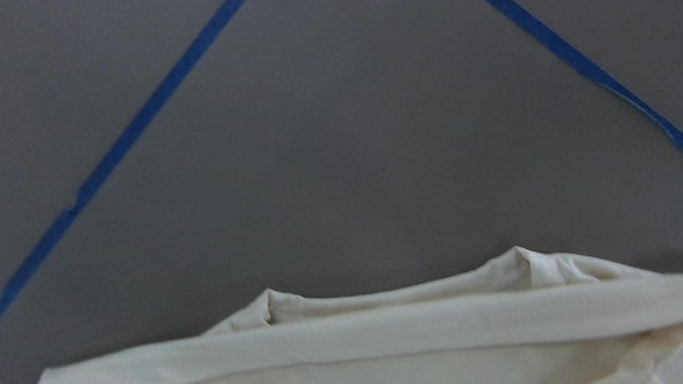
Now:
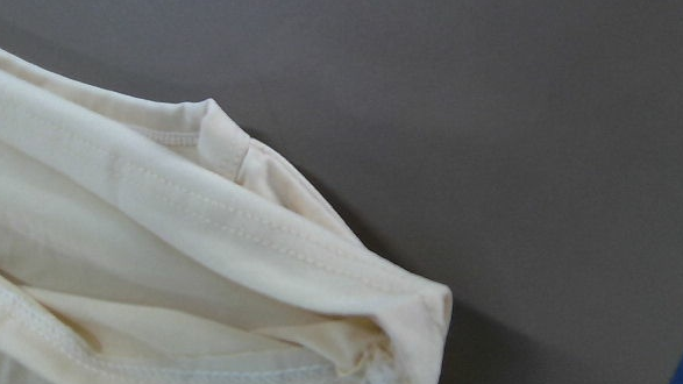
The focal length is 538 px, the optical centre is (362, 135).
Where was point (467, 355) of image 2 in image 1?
out of view
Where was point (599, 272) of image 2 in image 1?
out of view
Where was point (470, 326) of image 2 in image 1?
out of view
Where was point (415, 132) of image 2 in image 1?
out of view
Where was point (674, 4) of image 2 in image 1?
out of view
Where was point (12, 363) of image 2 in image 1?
out of view
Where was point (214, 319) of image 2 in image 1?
out of view
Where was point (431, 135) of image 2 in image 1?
out of view
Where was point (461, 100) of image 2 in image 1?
out of view
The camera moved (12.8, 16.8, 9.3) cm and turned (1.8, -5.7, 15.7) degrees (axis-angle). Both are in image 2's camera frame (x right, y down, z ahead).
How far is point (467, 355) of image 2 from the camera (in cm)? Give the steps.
Same point in image 1: out of view, so can't triangulate
Depth ≈ 19.7 cm
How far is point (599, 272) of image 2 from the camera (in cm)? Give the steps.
Same point in image 1: out of view, so can't triangulate
Depth ≈ 18.9 cm
